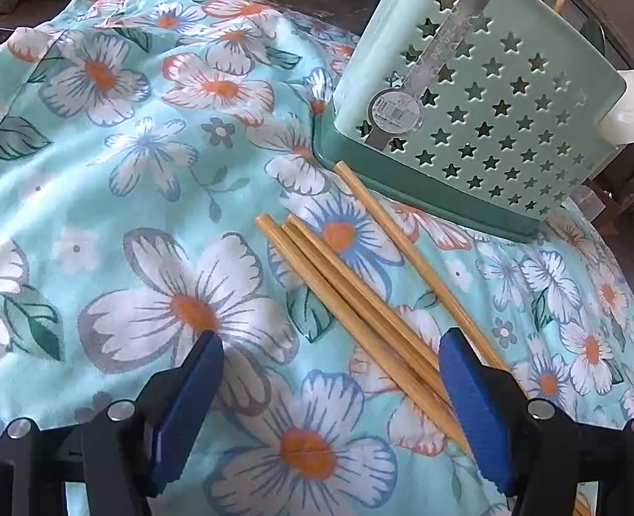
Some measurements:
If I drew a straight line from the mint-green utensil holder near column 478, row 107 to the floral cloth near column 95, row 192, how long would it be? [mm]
181 millimeters
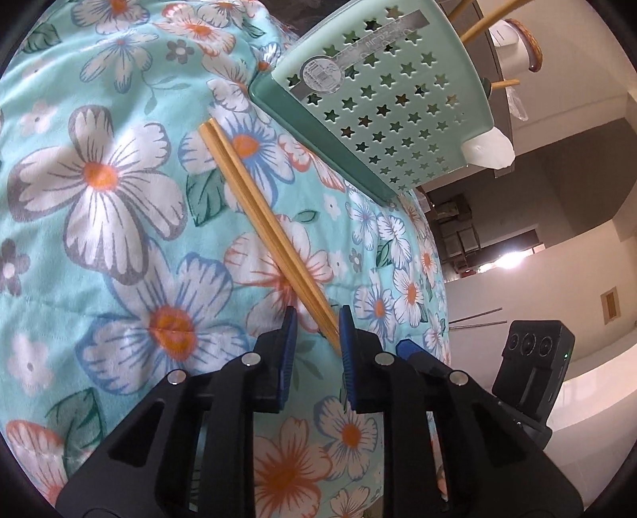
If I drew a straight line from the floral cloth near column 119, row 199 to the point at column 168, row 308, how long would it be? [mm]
43 millimeters
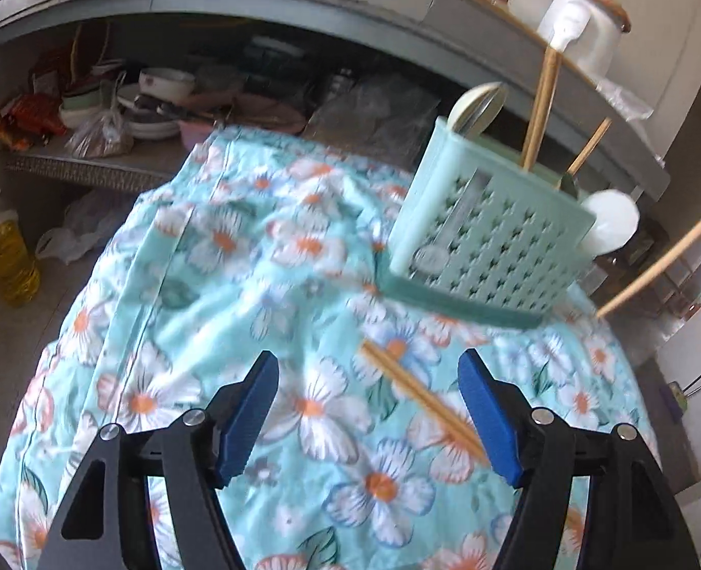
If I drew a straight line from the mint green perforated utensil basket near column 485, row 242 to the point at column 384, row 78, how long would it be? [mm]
451 millimeters
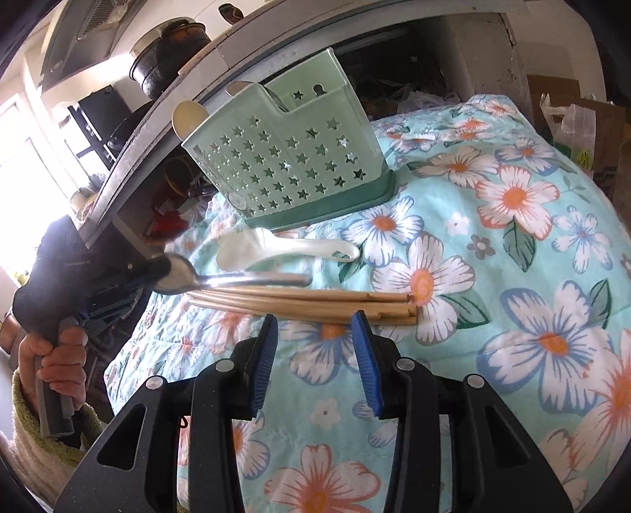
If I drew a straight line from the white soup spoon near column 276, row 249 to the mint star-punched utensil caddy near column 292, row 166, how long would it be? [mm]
74 millimeters
